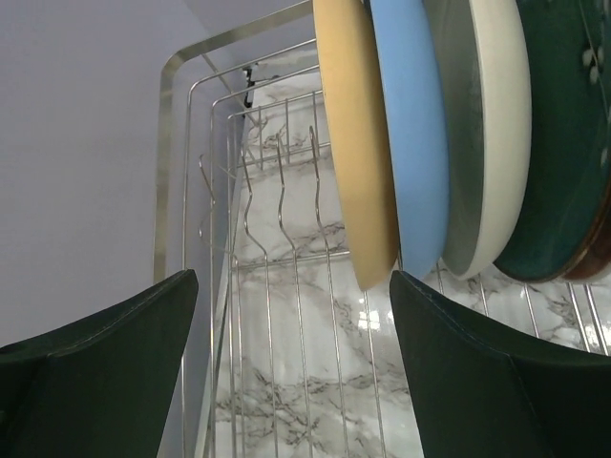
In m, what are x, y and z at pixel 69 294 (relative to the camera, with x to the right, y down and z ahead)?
(-0.175, 0.045, 0.272)

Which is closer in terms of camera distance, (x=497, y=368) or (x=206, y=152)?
(x=497, y=368)

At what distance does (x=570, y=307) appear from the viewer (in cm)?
28.2

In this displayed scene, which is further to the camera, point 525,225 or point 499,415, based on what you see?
point 525,225

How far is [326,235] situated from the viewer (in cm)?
36.6

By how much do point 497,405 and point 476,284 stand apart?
26.4 centimetres

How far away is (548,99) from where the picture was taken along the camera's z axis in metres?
0.18

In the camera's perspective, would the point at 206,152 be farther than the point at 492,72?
Yes

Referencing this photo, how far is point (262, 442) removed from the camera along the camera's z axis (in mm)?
341

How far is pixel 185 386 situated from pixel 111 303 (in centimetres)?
11.9

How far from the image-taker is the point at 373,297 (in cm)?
33.6

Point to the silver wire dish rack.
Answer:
(287, 316)

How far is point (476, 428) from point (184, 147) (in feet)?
1.18

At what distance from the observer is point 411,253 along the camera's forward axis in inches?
7.16

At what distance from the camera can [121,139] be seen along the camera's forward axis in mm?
312

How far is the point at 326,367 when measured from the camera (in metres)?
0.34

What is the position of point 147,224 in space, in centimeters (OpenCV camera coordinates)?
(-14.7, -0.8, 34.1)

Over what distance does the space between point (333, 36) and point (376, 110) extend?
1.51 inches
